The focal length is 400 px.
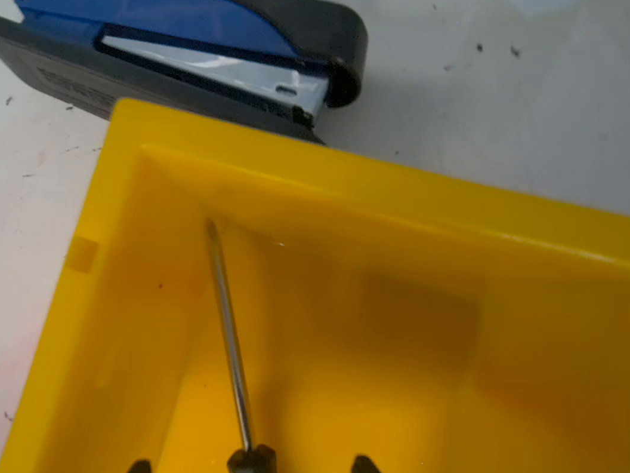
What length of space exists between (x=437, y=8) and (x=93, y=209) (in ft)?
0.53

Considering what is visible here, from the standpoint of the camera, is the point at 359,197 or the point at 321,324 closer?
the point at 359,197

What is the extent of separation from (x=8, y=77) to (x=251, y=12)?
134 mm

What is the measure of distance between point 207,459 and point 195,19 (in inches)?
6.09

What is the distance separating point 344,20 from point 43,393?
144 millimetres

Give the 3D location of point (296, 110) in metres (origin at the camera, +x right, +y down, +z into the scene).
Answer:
(-0.007, -0.041, 0.142)

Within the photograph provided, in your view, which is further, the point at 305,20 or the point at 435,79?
the point at 435,79

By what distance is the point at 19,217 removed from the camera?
167 millimetres

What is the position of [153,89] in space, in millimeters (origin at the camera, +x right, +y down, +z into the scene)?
(-56, -47, 132)

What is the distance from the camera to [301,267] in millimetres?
156

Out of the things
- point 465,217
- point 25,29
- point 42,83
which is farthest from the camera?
point 42,83

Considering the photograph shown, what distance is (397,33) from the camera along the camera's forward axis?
0.583 feet

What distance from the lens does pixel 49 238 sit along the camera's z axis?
0.541 ft

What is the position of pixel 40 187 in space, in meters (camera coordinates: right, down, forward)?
(-0.128, -0.022, 0.170)

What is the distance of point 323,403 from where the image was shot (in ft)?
0.49

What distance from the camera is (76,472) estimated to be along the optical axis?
0.275ft

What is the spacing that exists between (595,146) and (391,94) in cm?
7.4

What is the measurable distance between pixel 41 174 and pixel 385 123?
6.14 inches

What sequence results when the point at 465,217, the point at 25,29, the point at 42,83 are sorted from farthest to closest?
the point at 42,83 > the point at 25,29 > the point at 465,217

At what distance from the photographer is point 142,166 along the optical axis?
8.8cm

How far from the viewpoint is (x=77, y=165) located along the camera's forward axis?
0.17m

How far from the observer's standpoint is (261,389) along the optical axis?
5.88 inches

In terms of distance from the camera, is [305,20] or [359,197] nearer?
[359,197]
